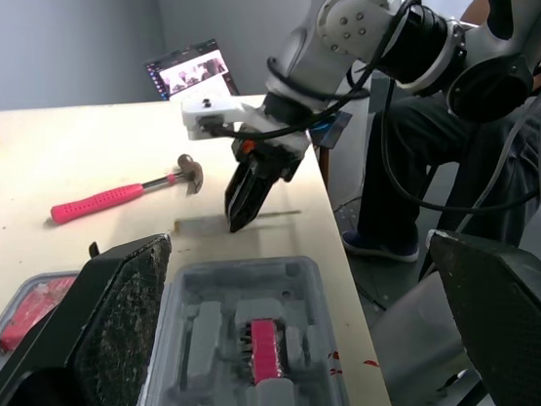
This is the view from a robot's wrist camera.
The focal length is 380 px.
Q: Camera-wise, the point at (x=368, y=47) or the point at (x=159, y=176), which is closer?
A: point at (x=368, y=47)
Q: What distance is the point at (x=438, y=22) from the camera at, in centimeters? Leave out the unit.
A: 29.2
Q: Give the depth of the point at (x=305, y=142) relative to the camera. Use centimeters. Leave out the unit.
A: 33.3
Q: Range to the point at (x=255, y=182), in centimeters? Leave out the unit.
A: 35.3
